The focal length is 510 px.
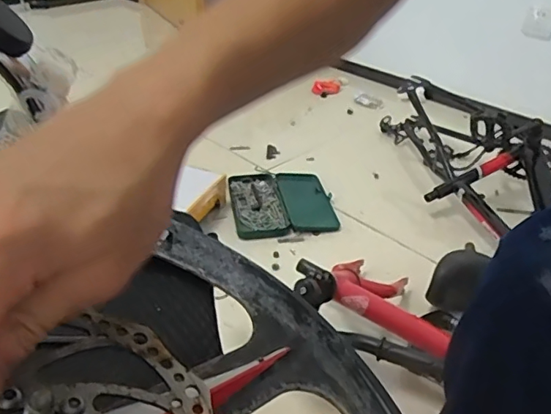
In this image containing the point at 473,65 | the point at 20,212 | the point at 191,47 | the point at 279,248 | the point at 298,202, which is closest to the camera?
the point at 20,212

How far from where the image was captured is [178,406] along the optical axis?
0.228m

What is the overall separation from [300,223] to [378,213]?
23.8cm

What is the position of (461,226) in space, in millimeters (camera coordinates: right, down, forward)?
(471, 50, 1284)

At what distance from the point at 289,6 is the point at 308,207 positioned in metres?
0.989

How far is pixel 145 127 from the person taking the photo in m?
0.209

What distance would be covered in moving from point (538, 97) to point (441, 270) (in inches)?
34.67

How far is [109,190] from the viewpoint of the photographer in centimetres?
19.1

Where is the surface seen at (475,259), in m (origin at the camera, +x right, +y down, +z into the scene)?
(0.370, 0.096, 0.939)

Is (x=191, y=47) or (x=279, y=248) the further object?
(x=279, y=248)

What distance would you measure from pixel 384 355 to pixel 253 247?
1.702 feet

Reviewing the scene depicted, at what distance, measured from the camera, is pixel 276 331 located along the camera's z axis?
34.9 centimetres

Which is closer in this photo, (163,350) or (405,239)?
(163,350)

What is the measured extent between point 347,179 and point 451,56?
1.683 ft

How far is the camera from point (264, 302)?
1.193 feet

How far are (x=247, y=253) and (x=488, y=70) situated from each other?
0.957 m

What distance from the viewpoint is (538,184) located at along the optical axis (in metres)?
1.248

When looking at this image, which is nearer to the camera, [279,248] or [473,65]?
[279,248]

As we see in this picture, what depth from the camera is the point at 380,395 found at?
318 millimetres

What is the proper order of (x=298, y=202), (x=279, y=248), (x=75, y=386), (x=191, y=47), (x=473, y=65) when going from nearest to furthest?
1. (x=75, y=386)
2. (x=191, y=47)
3. (x=279, y=248)
4. (x=298, y=202)
5. (x=473, y=65)

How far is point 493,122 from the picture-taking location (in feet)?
3.651

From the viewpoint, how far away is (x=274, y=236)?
1.166m

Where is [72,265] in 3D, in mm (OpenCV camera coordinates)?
(-73, 21, 186)
